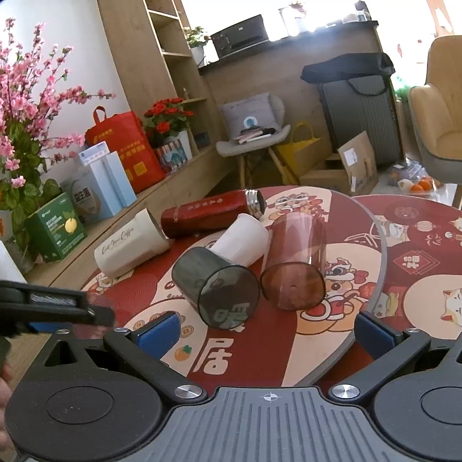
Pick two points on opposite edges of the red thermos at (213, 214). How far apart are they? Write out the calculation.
Actual size: about 6.3 cm
Opposite edges: (209, 197), (218, 230)
Apparent size = sqrt((218 - 209)^2 + (230 - 197)^2) = 34 px
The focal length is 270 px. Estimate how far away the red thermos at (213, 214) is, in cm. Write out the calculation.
Distance from the camera = focal length * actual size / apparent size = 270 * 6.3 / 34 = 50.0 cm
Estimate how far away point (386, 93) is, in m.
1.332
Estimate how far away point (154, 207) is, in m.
1.147
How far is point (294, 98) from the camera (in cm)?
167.7
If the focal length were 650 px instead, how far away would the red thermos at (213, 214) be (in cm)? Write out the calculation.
Distance from the camera = focal length * actual size / apparent size = 650 * 6.3 / 34 = 120.4 cm
